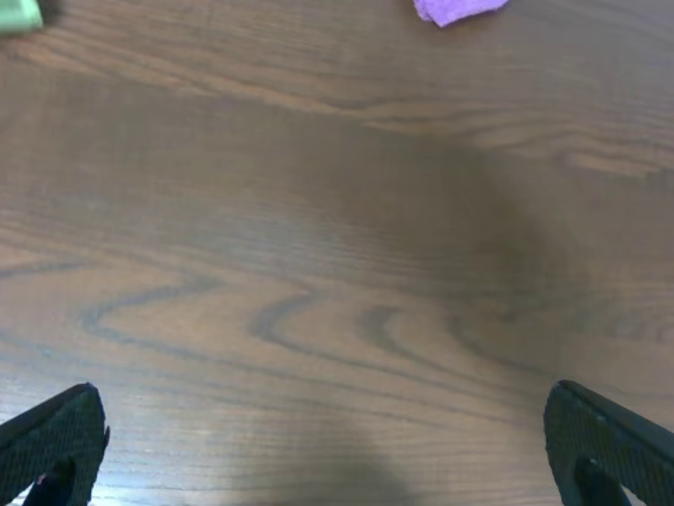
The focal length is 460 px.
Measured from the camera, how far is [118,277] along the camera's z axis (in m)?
0.36

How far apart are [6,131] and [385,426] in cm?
40.9

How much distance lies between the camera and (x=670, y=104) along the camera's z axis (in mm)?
543

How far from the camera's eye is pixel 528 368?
0.41 meters

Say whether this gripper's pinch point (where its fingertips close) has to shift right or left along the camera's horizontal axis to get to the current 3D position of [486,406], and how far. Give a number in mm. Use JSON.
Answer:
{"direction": "right", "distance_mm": 132}

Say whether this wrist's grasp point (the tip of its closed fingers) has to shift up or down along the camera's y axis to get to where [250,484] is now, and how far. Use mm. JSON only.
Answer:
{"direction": "down", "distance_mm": 141}

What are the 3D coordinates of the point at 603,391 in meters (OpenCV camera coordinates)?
(0.241, 0.126, 0.422)

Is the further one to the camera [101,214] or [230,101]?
[230,101]

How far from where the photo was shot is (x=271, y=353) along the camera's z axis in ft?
1.22

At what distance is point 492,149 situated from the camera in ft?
1.56

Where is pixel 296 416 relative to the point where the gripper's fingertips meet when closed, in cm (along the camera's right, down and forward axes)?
(-2.8, 9.6, 26.8)

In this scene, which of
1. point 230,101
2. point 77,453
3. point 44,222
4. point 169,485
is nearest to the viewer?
point 77,453

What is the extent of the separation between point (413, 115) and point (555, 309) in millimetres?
233

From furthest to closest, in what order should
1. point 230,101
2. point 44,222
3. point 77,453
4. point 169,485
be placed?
1. point 230,101
2. point 44,222
3. point 169,485
4. point 77,453

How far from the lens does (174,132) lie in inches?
16.12

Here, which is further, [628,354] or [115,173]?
[628,354]

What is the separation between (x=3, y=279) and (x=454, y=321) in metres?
0.38

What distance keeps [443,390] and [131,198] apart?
1.028 ft

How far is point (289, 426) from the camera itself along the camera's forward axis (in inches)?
14.16

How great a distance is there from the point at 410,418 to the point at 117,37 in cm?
44.1

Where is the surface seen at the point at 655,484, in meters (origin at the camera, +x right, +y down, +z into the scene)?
(0.046, 0.033, 0.068)

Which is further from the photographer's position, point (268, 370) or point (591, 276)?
point (591, 276)

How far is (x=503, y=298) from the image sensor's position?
0.43 m

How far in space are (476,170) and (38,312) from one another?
412 mm

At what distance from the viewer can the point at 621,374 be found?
0.43 m

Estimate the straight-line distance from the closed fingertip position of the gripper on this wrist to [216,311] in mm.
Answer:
294

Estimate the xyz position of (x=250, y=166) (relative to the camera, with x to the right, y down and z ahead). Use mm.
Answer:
(-79, -79, 415)
